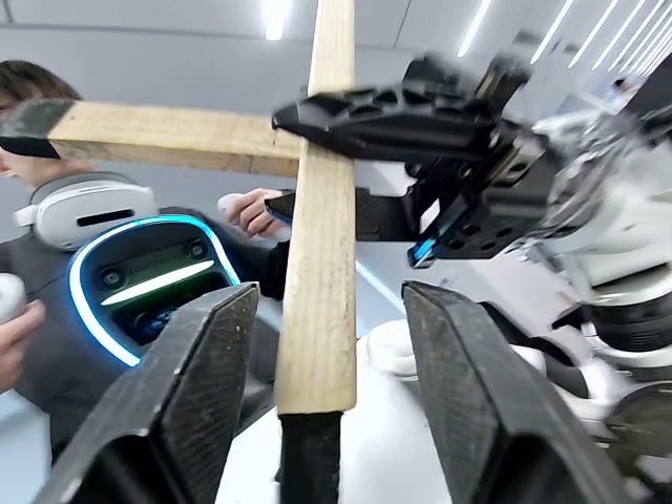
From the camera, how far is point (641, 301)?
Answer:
Around 213 millimeters.
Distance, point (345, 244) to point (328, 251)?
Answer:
Best guess: 6 millimeters.
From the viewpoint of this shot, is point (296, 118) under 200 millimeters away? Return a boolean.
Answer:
true
